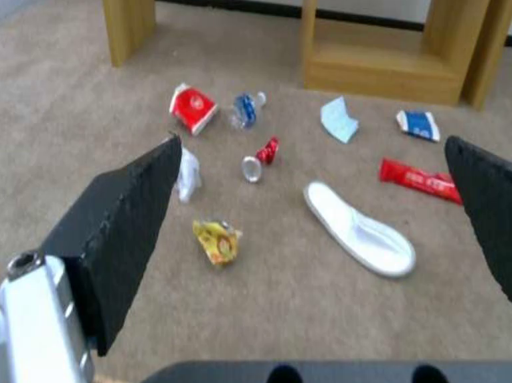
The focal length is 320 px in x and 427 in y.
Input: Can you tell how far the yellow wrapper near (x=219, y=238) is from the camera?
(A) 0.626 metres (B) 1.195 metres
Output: (A) 0.626 metres
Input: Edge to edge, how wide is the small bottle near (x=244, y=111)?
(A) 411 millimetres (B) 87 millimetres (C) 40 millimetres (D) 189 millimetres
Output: (B) 87 millimetres
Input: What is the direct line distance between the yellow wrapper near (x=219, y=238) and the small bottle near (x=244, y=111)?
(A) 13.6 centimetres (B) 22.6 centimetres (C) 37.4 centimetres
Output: (C) 37.4 centimetres
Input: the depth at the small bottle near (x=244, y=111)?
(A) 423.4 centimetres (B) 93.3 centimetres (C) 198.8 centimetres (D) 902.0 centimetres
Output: (B) 93.3 centimetres
